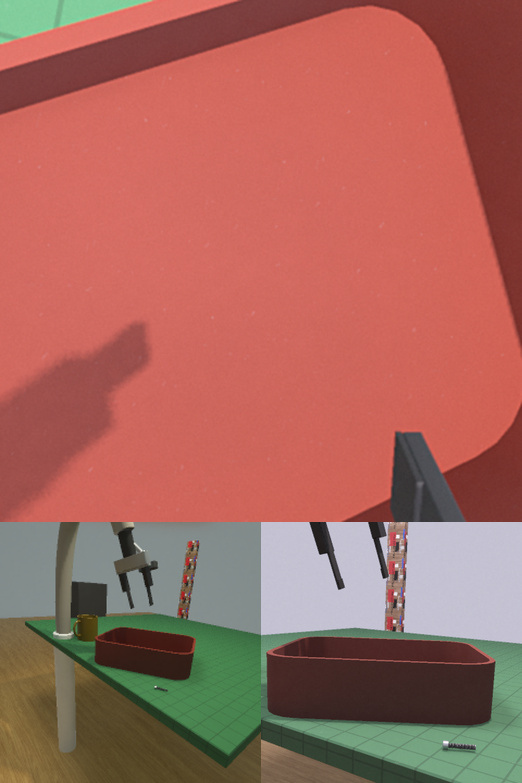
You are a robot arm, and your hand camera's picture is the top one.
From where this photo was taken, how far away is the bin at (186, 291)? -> 293mm.
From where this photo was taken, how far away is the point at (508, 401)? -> 343mm.
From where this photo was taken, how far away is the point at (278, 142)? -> 299mm.
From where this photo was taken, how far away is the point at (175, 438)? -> 296mm.
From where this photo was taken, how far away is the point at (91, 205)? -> 279mm.
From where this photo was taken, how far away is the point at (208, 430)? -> 300mm.
